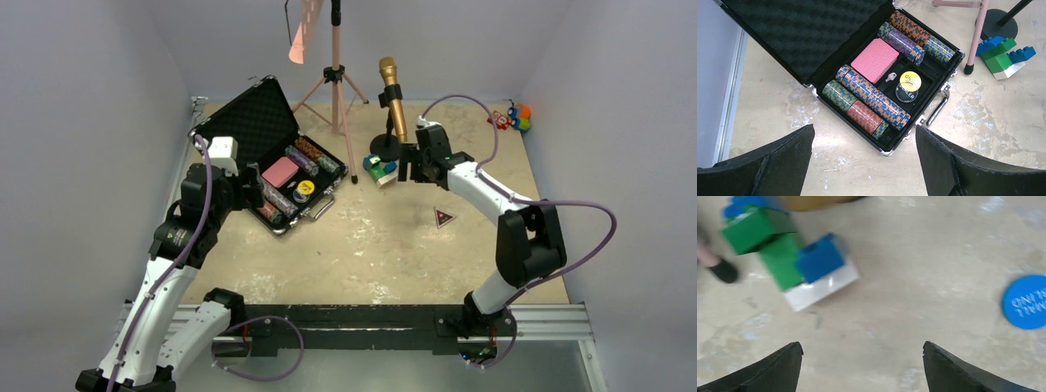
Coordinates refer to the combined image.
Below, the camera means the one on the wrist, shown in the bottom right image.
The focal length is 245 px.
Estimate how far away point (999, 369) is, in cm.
23.6
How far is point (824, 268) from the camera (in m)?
0.168
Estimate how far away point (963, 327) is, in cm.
23.2
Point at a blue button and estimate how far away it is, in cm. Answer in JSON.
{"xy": [1032, 301], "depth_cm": 21.7}
